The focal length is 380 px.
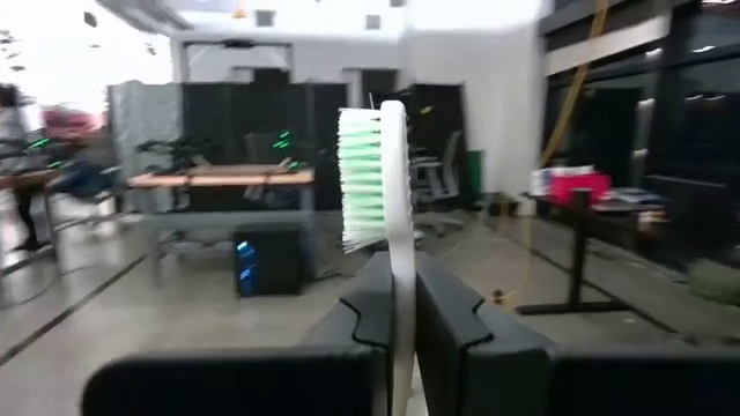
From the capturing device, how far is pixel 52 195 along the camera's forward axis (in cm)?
293.1

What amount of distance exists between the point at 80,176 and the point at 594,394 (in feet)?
15.482

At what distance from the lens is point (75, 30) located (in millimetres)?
3737

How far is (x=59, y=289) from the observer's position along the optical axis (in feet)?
8.807

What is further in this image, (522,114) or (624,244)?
(522,114)

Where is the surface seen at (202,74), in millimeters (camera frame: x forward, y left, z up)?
(4494, 1987, 1567)

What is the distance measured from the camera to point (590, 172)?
2.131m

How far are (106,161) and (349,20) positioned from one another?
11.012 ft

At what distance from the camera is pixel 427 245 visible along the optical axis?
3685mm

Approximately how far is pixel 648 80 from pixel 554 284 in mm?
2103

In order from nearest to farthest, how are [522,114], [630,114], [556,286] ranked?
[556,286], [630,114], [522,114]

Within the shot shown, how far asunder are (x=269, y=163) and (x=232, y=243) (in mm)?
859

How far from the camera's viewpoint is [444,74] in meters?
5.028

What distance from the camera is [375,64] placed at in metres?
5.047

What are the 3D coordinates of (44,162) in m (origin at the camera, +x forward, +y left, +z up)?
(2.925, 2.542, 0.333)

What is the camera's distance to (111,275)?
9.667 feet

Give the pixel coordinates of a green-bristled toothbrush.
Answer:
(376,173)

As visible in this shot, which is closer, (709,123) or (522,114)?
(709,123)
